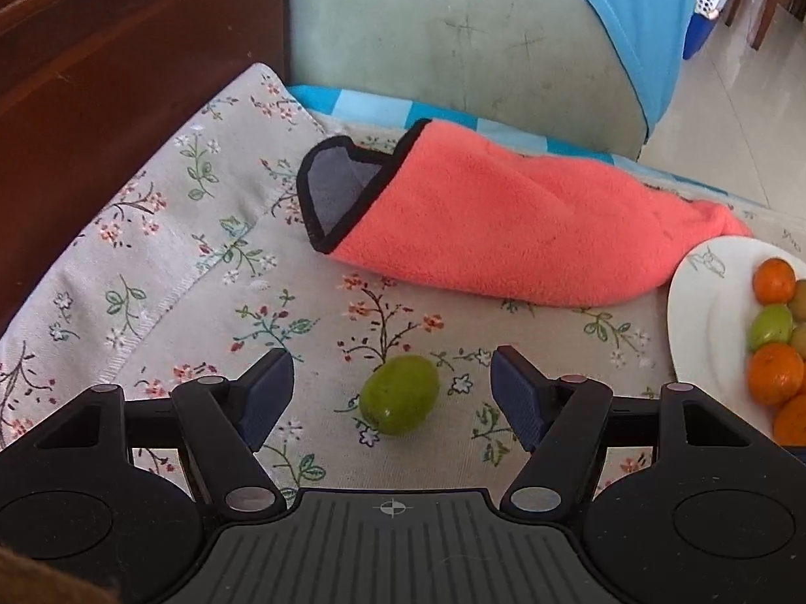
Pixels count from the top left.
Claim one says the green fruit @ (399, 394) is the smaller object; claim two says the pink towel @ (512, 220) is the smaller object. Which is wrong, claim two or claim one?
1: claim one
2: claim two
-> 2: claim two
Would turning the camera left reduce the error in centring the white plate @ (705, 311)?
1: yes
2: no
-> 2: no
